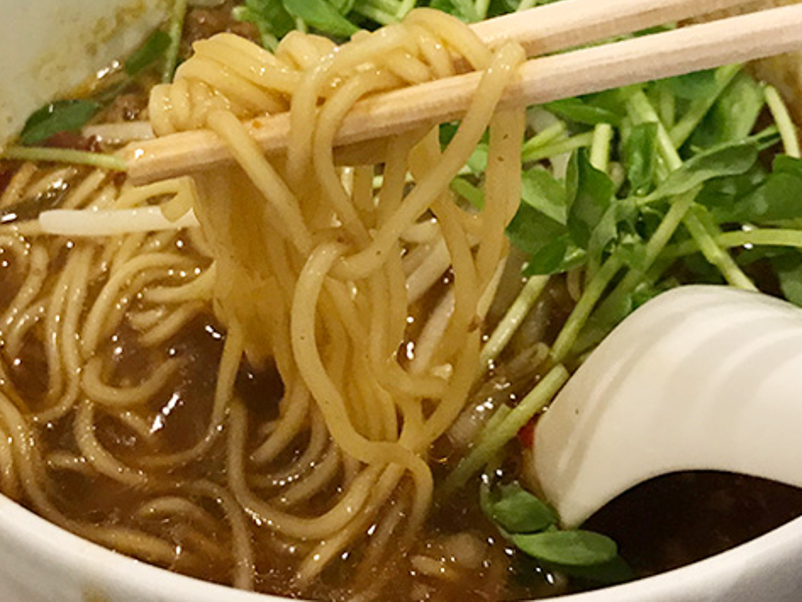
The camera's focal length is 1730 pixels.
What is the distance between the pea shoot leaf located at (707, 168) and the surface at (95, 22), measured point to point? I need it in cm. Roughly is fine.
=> Close to 14 centimetres.
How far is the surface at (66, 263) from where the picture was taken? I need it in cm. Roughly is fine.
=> Estimated at 36 centimetres.
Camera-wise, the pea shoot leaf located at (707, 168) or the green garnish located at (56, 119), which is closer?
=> The pea shoot leaf is nearer the lens.
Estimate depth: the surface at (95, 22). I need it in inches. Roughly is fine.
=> It's 15 inches away.
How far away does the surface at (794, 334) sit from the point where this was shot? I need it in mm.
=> That's 293 millimetres.
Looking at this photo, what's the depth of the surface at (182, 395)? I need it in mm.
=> Maybe 340 millimetres.
